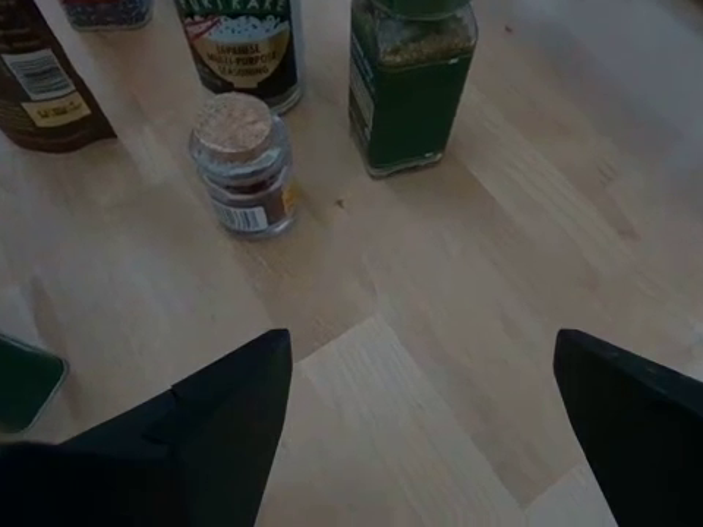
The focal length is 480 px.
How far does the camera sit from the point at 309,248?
23.5 cm

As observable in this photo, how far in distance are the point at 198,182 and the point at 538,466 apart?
8.23 inches

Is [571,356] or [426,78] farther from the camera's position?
[426,78]

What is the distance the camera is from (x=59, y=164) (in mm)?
254

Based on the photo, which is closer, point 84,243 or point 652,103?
point 84,243

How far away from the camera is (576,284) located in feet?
0.748

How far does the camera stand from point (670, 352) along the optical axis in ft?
0.700

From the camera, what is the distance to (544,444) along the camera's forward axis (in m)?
0.195

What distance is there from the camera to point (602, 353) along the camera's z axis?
3.36 inches

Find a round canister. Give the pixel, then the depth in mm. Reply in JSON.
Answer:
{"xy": [239, 44], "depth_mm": 221}

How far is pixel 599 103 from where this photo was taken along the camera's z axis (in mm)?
283

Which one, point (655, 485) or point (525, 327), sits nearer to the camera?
point (655, 485)

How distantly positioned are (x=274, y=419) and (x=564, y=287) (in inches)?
7.08

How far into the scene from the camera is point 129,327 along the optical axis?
0.708 feet

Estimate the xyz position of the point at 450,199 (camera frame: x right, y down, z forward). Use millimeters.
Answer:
(52, -34, 249)

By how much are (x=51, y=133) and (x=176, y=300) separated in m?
0.109

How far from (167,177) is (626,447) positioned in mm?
237

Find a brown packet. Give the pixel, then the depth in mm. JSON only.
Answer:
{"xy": [16, 73], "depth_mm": 213}

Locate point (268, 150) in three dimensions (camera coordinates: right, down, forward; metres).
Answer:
(-0.033, -0.045, 0.193)
